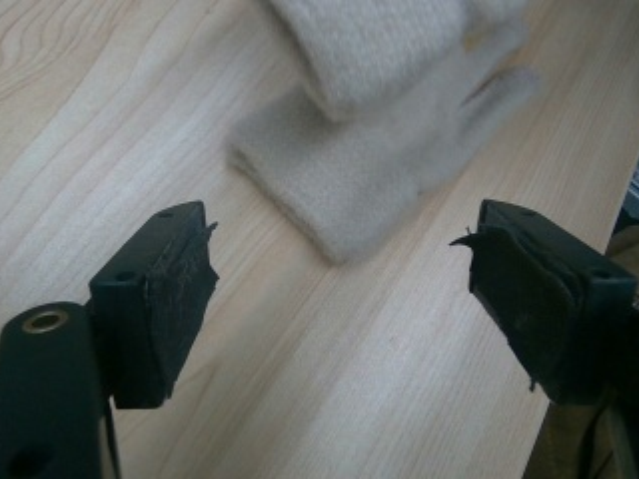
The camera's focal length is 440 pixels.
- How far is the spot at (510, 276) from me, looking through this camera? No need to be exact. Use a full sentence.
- The spot at (510, 276) lies at roughly 90 millimeters from the camera.
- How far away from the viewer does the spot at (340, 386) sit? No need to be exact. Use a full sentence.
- The spot at (340, 386) lies at roughly 169 millimeters from the camera.
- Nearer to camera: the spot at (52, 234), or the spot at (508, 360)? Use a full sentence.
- Between the spot at (508, 360) and the spot at (52, 234), the nearer to the camera turns out to be the spot at (52, 234).
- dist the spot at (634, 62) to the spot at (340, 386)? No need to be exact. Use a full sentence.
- The segment joining the spot at (634, 62) and the spot at (340, 386) has a length of 281 millimeters.
